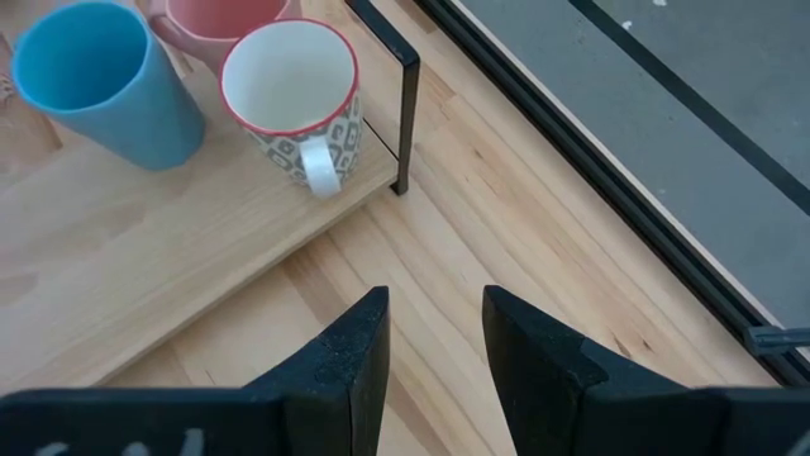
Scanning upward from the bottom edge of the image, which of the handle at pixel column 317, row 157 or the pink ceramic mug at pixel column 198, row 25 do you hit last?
the pink ceramic mug
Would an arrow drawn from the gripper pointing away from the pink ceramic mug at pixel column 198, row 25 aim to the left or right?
right
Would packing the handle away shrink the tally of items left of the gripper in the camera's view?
yes
